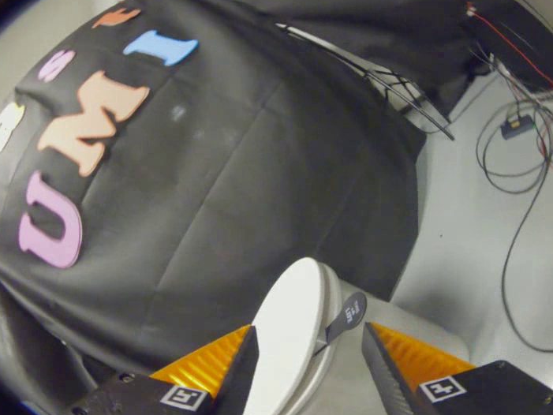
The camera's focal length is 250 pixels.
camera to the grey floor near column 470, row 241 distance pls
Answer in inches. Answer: 16.8 in.
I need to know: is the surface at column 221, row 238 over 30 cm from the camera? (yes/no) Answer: Yes.
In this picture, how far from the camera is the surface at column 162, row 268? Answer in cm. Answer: 60.9 cm.
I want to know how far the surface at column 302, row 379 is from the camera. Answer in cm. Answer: 15.9 cm.
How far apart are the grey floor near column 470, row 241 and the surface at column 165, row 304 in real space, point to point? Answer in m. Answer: 0.780 m.
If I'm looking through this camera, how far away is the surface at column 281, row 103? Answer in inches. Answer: 26.1 in.
